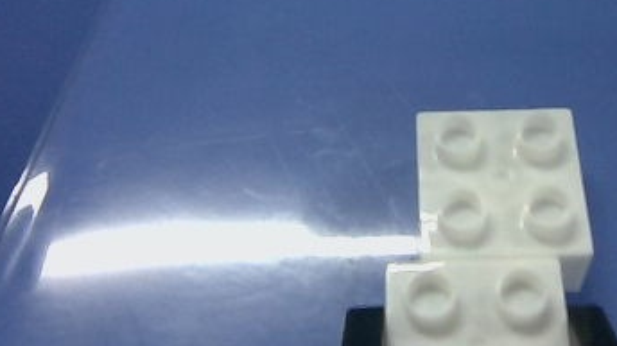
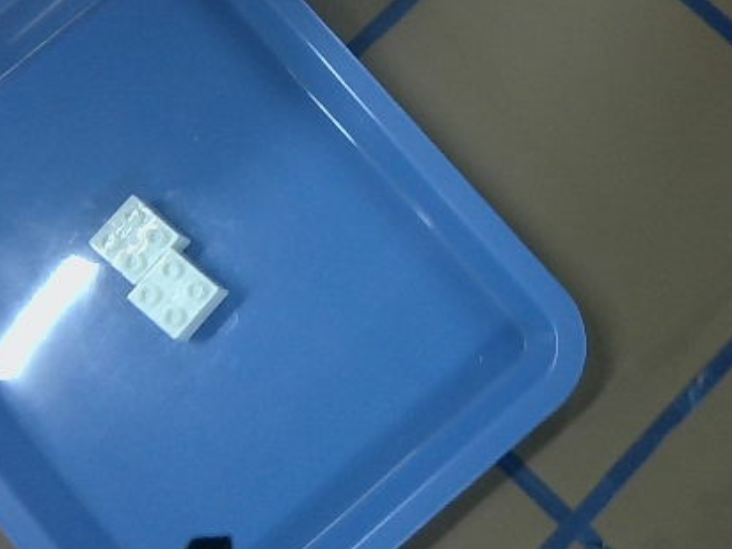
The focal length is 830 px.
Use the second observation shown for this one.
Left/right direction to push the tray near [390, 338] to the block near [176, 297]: left.
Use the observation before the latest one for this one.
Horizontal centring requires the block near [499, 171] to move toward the left.
